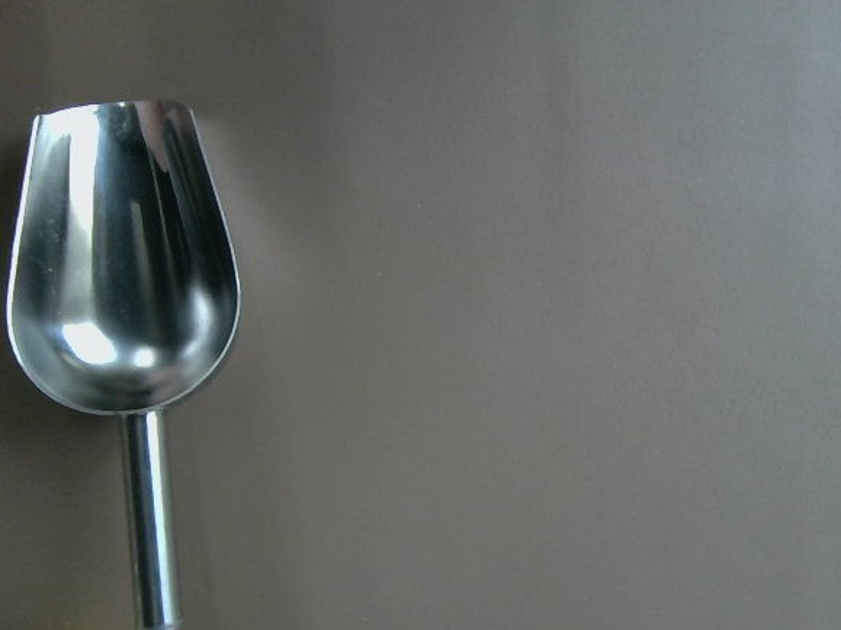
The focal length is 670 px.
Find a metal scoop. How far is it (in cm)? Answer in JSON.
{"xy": [122, 276], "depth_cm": 30.8}
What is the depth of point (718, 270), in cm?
35.4
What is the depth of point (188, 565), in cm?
34.0
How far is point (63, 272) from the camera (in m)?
0.301
